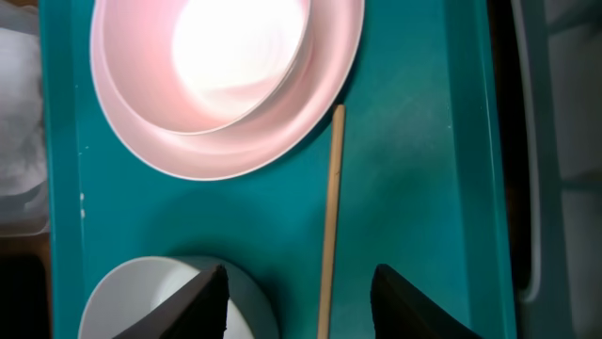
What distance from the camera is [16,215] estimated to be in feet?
0.839

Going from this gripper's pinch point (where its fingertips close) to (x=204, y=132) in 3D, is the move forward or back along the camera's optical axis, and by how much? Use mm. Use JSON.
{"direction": "forward", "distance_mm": 59}

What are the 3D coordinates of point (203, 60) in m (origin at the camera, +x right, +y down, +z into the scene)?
(-0.064, -0.073, 0.207)

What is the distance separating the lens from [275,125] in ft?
0.610

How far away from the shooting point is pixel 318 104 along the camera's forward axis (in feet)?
0.565

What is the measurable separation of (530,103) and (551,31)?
0.025m

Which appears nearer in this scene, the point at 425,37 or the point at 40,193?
the point at 425,37

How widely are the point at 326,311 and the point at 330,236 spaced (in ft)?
0.146

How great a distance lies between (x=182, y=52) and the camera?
8.31 inches

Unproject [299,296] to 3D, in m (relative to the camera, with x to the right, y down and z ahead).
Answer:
(0.001, 0.078, 0.186)

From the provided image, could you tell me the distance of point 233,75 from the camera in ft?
0.654

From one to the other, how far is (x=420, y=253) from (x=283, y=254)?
80 millimetres

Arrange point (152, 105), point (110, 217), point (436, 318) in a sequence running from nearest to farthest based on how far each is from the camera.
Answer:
1. point (436, 318)
2. point (152, 105)
3. point (110, 217)

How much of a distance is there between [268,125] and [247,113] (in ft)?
0.147

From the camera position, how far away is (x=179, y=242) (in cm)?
21.5

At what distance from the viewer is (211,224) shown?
207 mm

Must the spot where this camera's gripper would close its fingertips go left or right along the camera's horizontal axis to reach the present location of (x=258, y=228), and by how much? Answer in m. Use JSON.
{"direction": "left", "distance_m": 0.026}

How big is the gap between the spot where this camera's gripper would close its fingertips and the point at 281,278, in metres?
0.102

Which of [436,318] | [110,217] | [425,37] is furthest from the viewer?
[110,217]

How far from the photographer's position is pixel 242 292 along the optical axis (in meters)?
0.169

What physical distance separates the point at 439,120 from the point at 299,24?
0.098 metres

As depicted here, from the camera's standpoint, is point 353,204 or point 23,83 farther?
point 23,83

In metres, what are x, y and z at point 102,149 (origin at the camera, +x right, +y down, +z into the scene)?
(-0.155, -0.015, 0.239)

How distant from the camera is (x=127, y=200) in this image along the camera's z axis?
0.230 m

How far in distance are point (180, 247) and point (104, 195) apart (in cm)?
8.0

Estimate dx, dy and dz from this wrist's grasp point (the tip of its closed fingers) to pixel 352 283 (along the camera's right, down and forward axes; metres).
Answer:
(0.031, 0.032, 0.082)

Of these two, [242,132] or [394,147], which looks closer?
[394,147]
